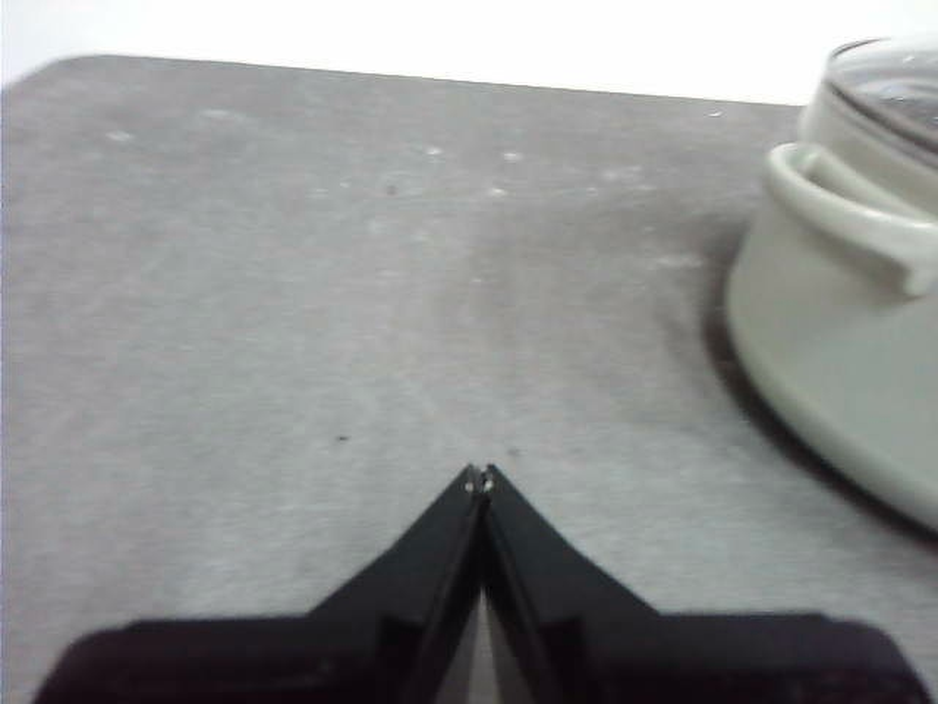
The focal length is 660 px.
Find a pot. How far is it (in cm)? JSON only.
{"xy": [843, 338], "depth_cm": 24.3}
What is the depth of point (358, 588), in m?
0.085
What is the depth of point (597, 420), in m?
0.301
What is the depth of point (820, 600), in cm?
23.7
